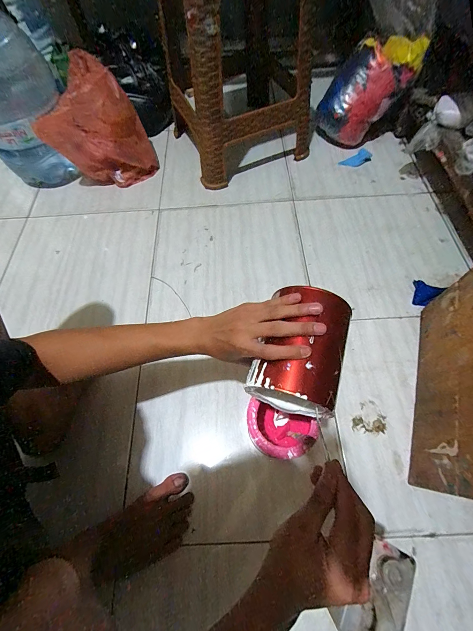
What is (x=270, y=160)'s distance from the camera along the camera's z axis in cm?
92.1

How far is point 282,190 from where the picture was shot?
84.9cm

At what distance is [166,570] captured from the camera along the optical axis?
1.460 feet

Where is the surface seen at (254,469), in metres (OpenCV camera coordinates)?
(0.033, 0.285, 0.517)

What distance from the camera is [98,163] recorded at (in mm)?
853

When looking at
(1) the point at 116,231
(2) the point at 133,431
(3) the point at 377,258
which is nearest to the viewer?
(2) the point at 133,431

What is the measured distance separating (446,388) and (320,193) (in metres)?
0.620

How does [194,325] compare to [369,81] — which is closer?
[194,325]

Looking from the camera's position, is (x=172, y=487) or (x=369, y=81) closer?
(x=172, y=487)

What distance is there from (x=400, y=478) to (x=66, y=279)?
86.6 centimetres

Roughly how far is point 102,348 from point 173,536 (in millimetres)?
350

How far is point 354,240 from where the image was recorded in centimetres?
74.0

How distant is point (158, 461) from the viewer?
525 mm

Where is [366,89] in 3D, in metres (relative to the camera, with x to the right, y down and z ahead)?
(0.376, -0.655, 0.810)

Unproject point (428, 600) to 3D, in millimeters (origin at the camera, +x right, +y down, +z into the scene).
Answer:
(293, 436, 428)

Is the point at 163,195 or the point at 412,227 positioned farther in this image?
the point at 163,195

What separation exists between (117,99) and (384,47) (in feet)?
2.457

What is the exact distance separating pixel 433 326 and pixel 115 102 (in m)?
0.956

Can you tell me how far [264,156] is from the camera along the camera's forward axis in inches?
36.28

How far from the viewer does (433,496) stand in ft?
1.589

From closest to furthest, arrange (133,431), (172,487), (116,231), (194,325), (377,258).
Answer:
1. (194,325)
2. (172,487)
3. (133,431)
4. (377,258)
5. (116,231)

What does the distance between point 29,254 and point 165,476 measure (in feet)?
2.313

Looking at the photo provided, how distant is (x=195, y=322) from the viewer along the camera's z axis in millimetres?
389
